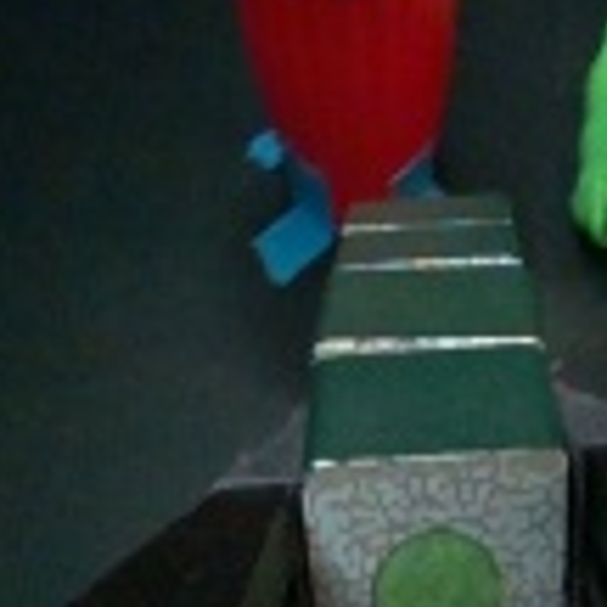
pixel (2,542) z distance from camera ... 0.333m
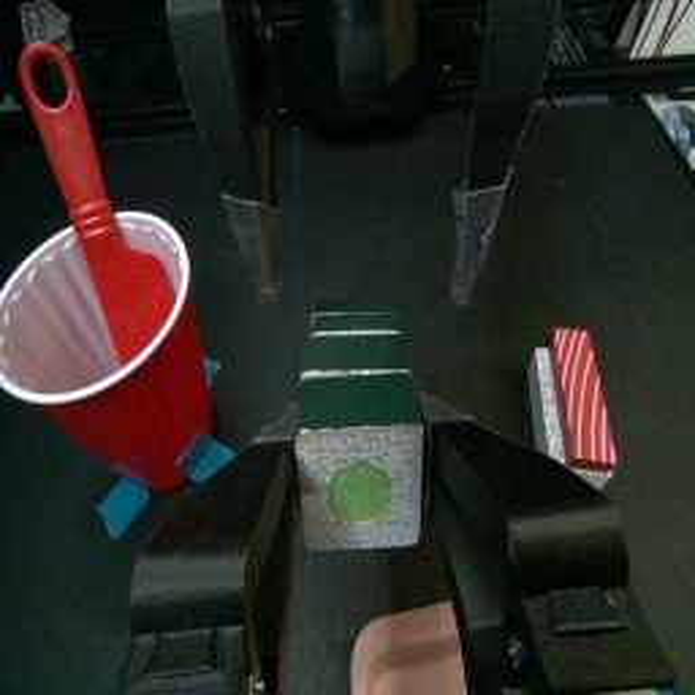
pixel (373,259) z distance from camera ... 0.375m
